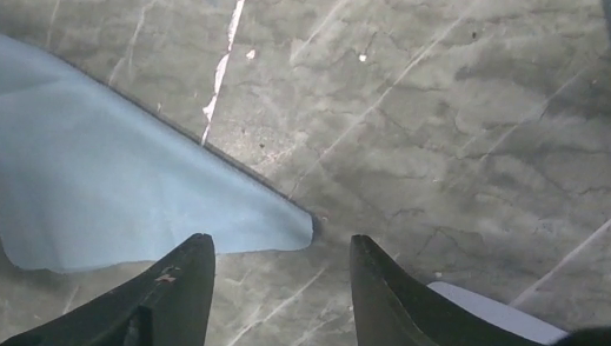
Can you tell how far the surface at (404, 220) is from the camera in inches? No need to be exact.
7
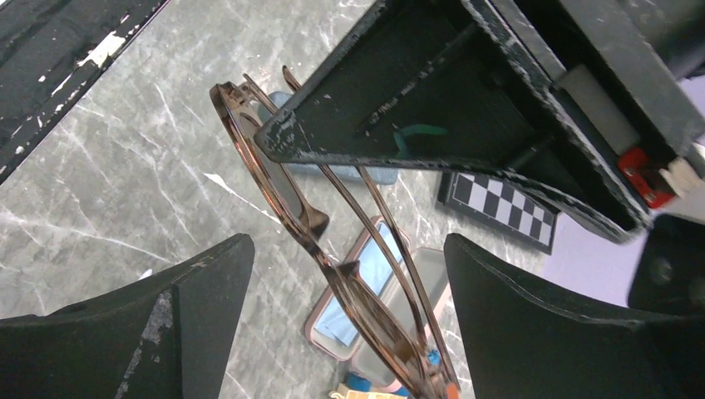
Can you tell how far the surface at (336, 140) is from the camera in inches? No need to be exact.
5
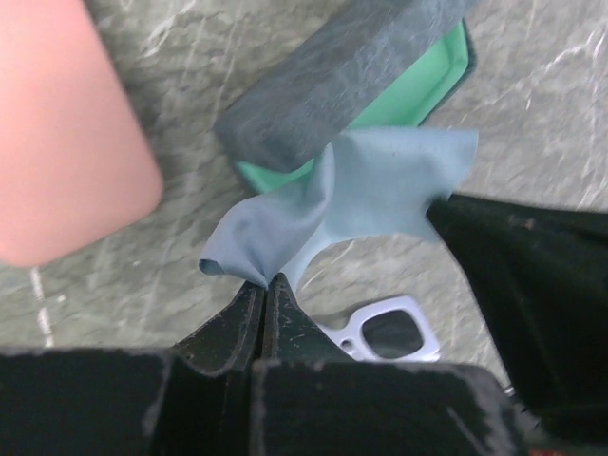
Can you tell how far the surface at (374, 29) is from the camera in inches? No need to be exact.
6
